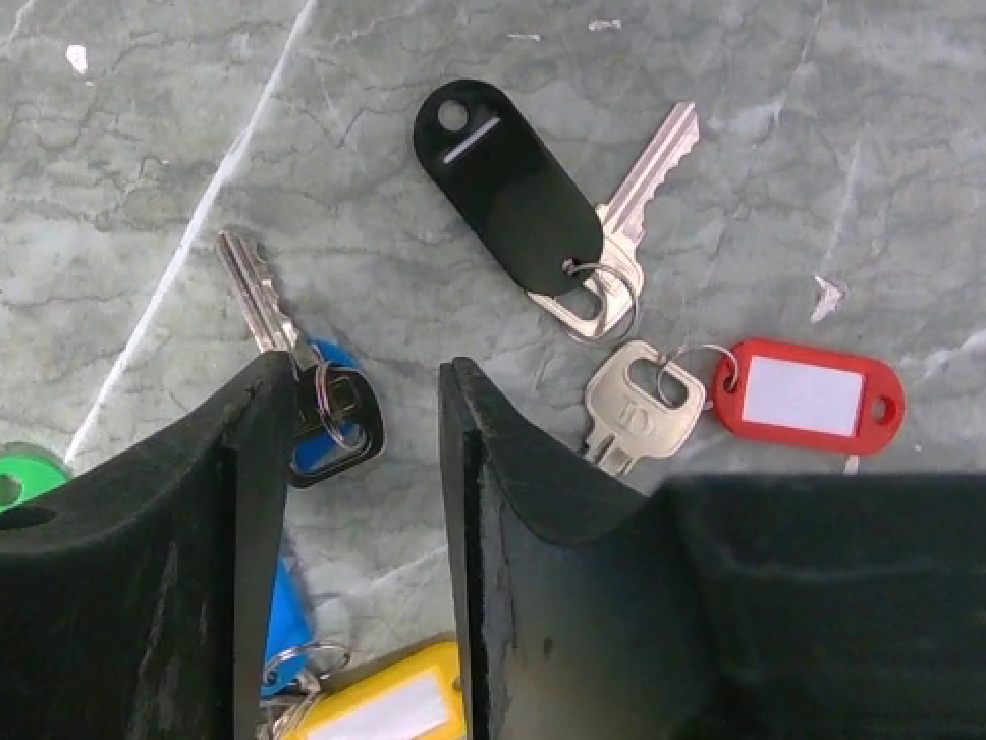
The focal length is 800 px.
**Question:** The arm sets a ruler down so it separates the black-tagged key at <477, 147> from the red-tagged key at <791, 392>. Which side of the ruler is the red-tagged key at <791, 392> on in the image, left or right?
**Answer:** right

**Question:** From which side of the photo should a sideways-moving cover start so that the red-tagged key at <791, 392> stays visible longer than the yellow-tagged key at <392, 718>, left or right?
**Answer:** left

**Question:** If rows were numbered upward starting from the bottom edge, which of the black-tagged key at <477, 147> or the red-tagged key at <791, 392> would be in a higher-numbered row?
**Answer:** the black-tagged key

